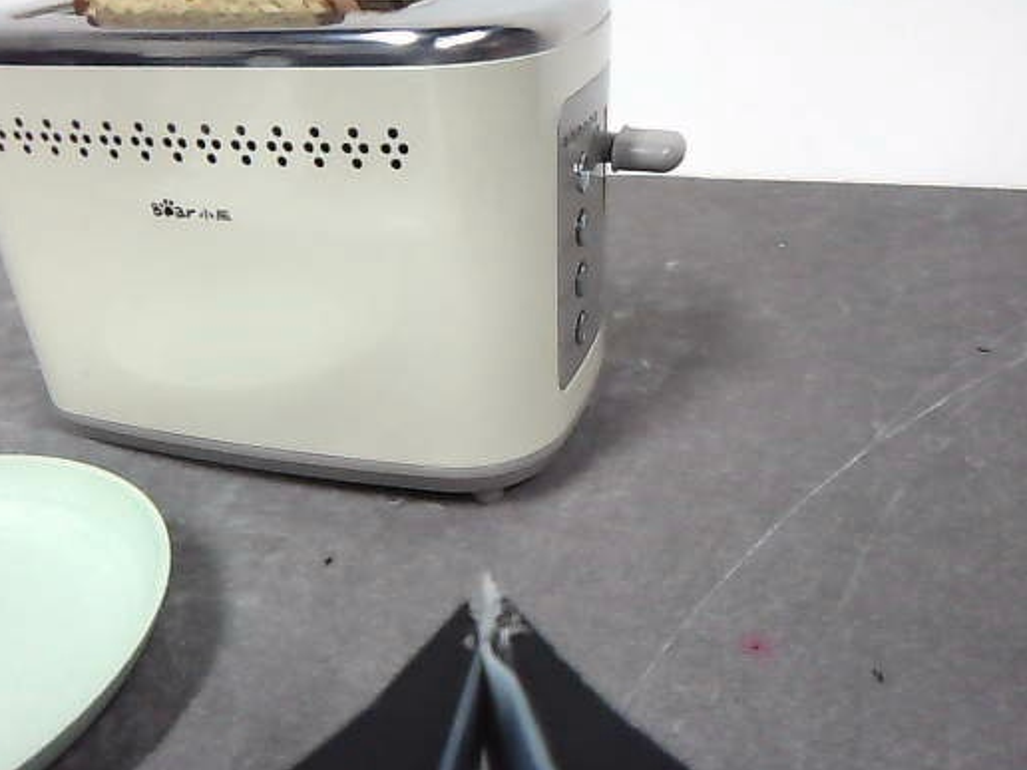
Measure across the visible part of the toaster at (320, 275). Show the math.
Real size ≈ 17.2 cm
Endpoints: (303, 19), (335, 477)
Size in the image = √((335 − 303)² + (477 − 19)²) = 459 px
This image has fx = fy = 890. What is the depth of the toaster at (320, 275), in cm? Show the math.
Distance from the camera = focal length × real size / size in the image = 890 × 17.2 / 459 = 33.4 cm
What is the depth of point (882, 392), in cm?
43.1
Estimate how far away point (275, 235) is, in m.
0.314
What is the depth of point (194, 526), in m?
0.367
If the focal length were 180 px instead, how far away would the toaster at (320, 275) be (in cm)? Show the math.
Distance from the camera = focal length × real size / size in the image = 180 × 17.2 / 459 = 6.7 cm
